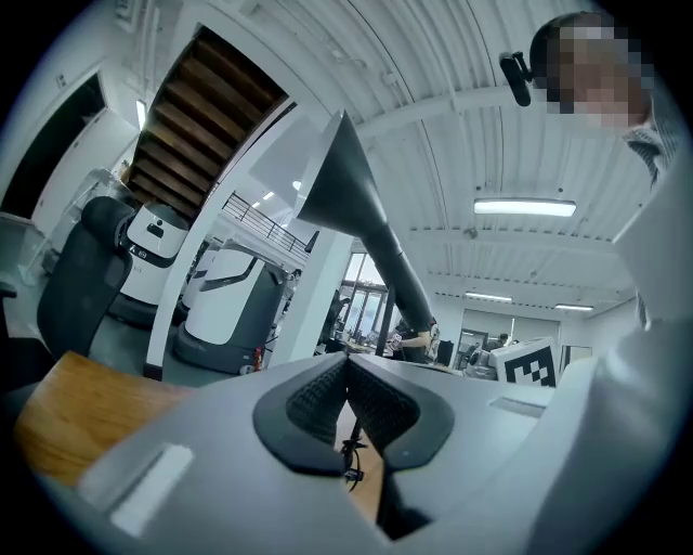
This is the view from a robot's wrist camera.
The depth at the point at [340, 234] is 1.31 m.
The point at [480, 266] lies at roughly 2.89 m from the camera.
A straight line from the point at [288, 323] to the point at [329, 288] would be 0.41 m long.
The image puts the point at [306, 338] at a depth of 1.13 m.
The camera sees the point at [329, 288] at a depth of 1.26 m.
